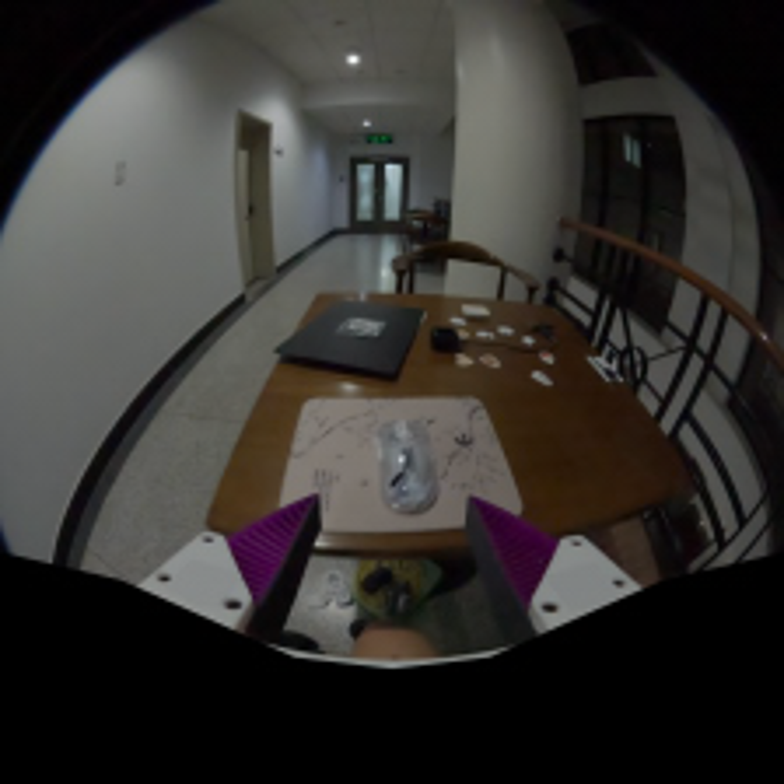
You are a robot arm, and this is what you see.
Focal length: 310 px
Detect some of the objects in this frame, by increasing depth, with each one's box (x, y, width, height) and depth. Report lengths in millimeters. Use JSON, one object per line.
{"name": "clear plastic bag", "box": [378, 420, 60, 94], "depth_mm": 322}
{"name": "beige placemat", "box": [280, 399, 242, 133], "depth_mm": 357}
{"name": "small black box", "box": [430, 326, 32, 28], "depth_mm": 566}
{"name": "black laptop", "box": [276, 301, 148, 77], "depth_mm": 591}
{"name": "wooden chair", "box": [392, 242, 147, 59], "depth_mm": 1126}

